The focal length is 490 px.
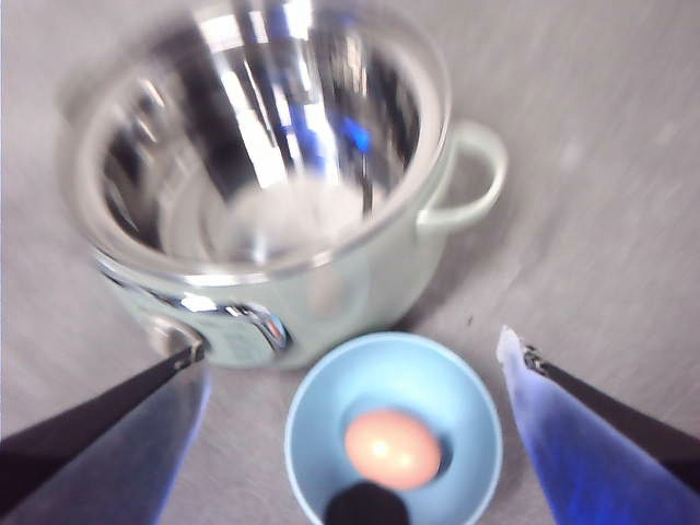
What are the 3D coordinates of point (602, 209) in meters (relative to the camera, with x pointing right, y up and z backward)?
(0.202, 0.043, -0.412)

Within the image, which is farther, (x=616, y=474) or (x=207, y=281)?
(x=207, y=281)

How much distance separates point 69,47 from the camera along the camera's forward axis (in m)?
0.608

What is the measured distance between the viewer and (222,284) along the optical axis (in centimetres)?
25.1

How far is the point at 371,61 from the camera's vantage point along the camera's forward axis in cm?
34.6

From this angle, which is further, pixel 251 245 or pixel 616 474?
pixel 251 245

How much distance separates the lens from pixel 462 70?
0.522 m

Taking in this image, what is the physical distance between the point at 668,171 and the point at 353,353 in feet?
1.060

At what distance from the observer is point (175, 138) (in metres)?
0.367

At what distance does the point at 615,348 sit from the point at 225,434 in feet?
1.079

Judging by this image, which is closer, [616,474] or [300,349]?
[616,474]

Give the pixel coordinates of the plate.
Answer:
(461,393)

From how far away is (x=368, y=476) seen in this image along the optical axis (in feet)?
0.986

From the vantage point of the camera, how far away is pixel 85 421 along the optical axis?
0.225ft

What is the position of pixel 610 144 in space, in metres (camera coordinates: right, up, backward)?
(0.227, 0.105, -0.448)

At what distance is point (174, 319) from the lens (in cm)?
27.4

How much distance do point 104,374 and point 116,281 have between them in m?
0.133

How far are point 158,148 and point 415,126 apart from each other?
18.6 centimetres
